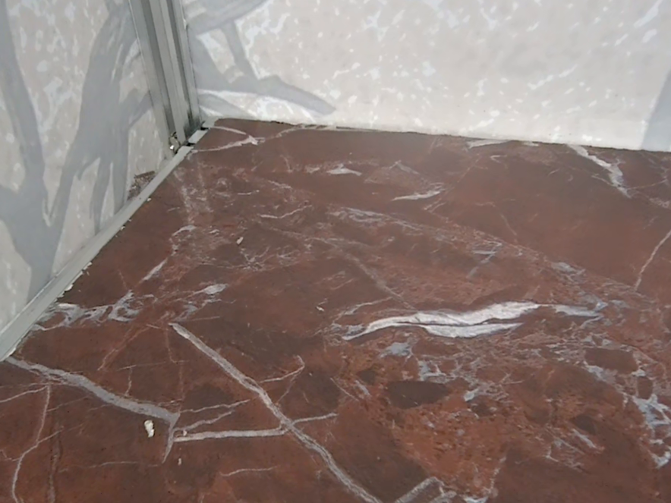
Check whether the distance from the camera to point <560, 289> exceeds 500 millimetres.
no
Measure how far point <560, 289> and point <29, 38> are from each other. Roughly is fine.
about 361 millimetres
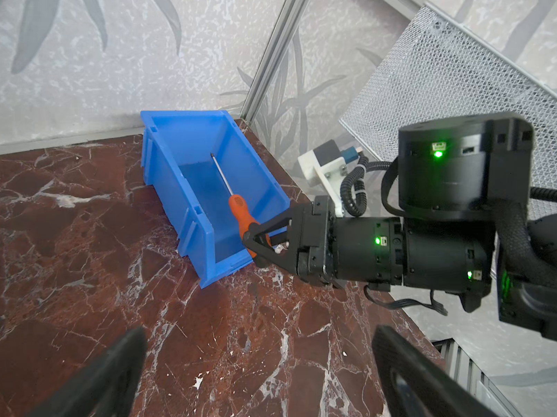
Check whether the distance from the camera to point <399, 313> exceeds 1000 millimetres.
no
Measure how far point <103, 64> and point <225, 36> are from each other. Roughly is fine.
about 239 millimetres
